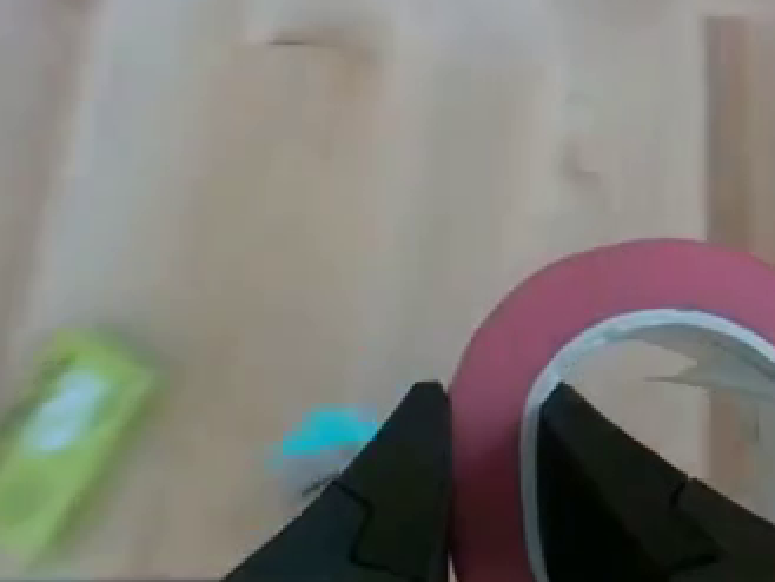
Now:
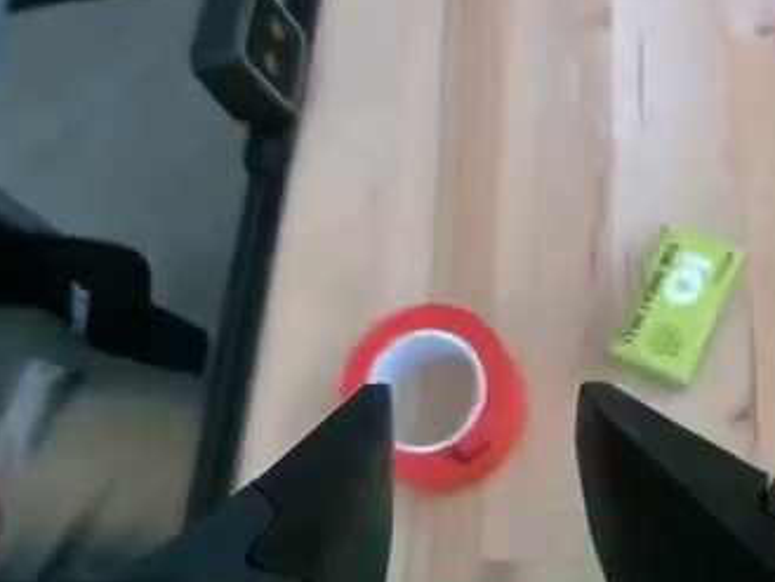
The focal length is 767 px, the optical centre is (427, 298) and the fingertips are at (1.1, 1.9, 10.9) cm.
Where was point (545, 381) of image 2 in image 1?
out of view
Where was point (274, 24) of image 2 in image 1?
out of view
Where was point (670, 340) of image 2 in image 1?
[22, 501]
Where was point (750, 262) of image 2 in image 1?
[167, 391]
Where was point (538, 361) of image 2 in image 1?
out of view
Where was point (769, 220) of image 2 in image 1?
[223, 318]
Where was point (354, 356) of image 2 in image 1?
out of view
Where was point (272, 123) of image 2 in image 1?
out of view
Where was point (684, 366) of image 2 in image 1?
[33, 541]
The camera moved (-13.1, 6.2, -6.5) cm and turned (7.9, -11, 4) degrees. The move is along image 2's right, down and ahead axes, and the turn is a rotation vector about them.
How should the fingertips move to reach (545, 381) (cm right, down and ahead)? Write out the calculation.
Same point in image 1: out of view, so can't triangulate
Depth ≈ 26.2 cm
Right of the camera = (x - centre x) · depth / focal length = (545 - 427) · 26.2 / 767 = 4.0 cm
Down from the camera = (y - centre y) · depth / focal length = (381 - 298) · 26.2 / 767 = 2.8 cm
Offset = (right, down, depth) - fingertips = (4.0, 2.8, 26.2) - (1.1, 1.9, 10.9) = (2.9, 0.9, 15.3) cm
Would the fingertips close on that exact spot? no
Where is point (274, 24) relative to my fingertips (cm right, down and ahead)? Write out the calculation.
Same point in image 1: out of view, so can't triangulate
Depth ≈ 32.1 cm
Right of the camera = (x - centre x) · depth / focal length = (274 - 427) · 32.1 / 767 = -6.4 cm
Down from the camera = (y - centre y) · depth / focal length = (24 - 298) · 32.1 / 767 = -11.5 cm
Offset = (right, down, depth) - fingertips = (-6.4, -11.5, 32.1) - (1.1, 1.9, 10.9) = (-7.5, -13.4, 21.2) cm
Would the fingertips close on that exact spot? no
